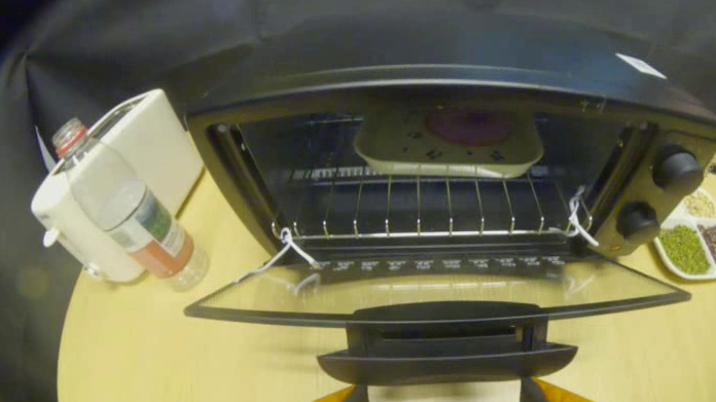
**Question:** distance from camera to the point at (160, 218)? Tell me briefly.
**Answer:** Along the camera's viewing axis, the point at (160, 218) is 27.3 centimetres out.

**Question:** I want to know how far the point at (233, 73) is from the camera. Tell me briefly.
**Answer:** From where the picture was taken, the point at (233, 73) is about 20.1 centimetres away.

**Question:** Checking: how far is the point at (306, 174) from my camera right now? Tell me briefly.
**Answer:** In this image, the depth of the point at (306, 174) is roughly 30.6 centimetres.

